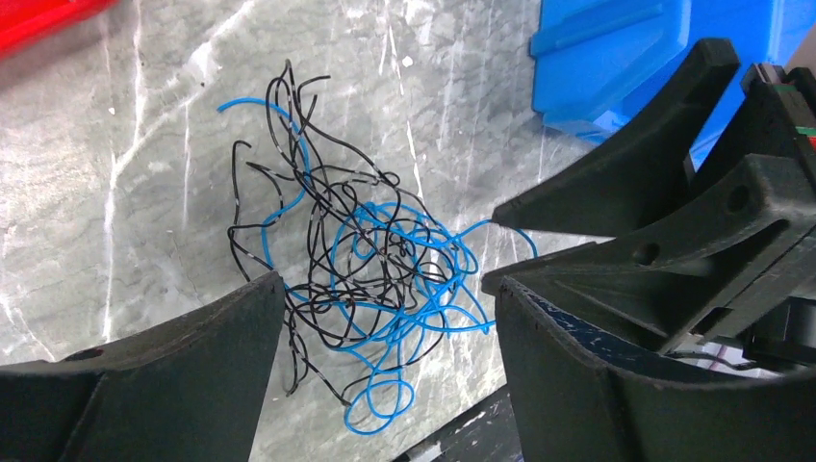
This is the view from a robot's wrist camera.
| the blue plastic bin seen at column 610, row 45 distance from lens (cm) | 27.0 |
| claw tip to the red plastic tray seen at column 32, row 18 distance (cm) | 15.3 |
| sideways alignment to the blue plastic bin (cm) | right 13.8 |
